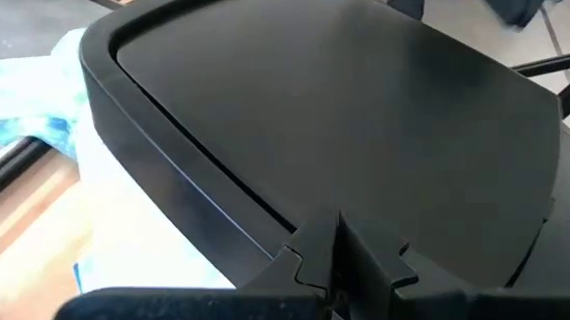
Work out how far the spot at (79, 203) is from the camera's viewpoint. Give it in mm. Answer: 393 mm
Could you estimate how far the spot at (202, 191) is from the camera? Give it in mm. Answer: 125 mm
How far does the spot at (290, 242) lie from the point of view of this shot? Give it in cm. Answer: 7.5 cm
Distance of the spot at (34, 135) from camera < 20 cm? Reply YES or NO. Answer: NO
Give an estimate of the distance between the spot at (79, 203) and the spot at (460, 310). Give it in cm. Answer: 43.9 cm
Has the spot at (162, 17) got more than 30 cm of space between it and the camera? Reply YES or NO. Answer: NO
